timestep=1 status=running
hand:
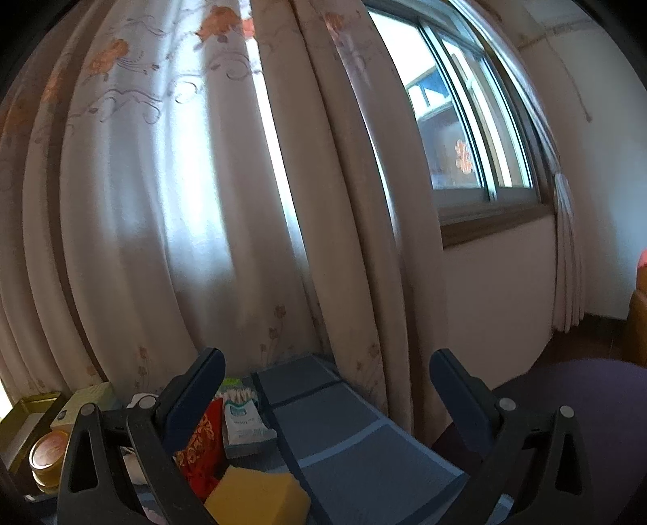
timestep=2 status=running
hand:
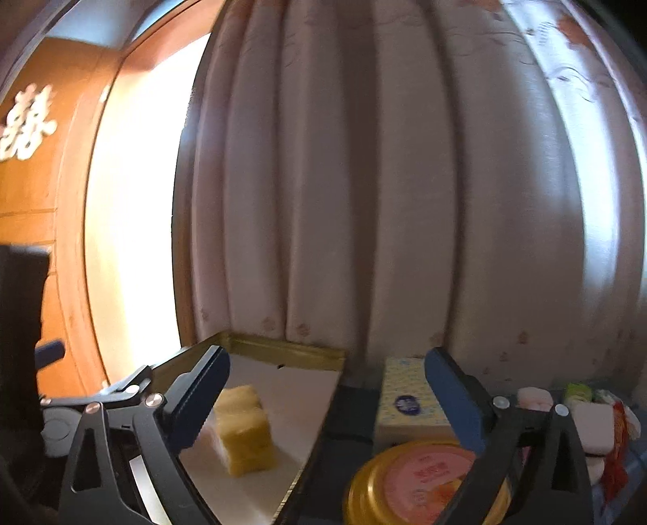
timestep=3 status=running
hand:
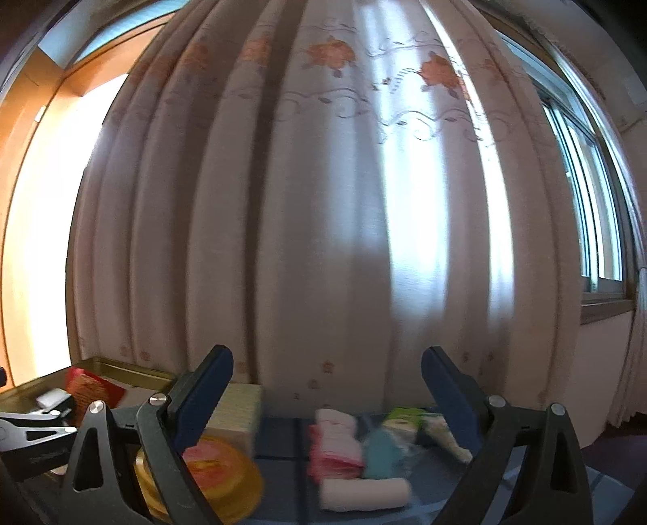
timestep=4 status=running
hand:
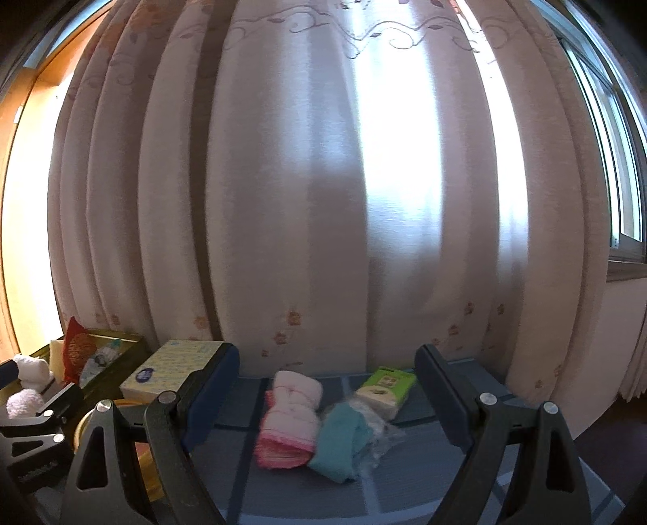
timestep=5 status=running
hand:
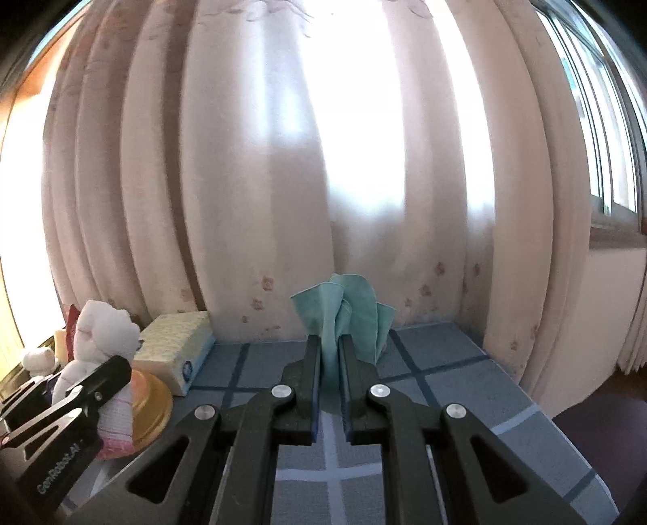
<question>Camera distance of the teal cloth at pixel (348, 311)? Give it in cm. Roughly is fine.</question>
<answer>14</answer>
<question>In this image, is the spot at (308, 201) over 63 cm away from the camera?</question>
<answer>No</answer>
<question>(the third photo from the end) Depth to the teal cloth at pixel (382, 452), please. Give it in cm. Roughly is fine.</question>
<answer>21</answer>
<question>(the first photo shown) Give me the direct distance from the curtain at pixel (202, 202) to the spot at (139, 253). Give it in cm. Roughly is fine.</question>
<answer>12</answer>
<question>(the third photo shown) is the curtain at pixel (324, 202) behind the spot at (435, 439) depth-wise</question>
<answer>Yes</answer>
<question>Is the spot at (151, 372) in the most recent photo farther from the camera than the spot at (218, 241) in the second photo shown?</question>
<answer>No</answer>
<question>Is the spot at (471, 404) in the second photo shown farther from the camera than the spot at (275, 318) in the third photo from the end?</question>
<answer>No</answer>
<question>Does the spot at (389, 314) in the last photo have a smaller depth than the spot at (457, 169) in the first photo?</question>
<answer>Yes</answer>
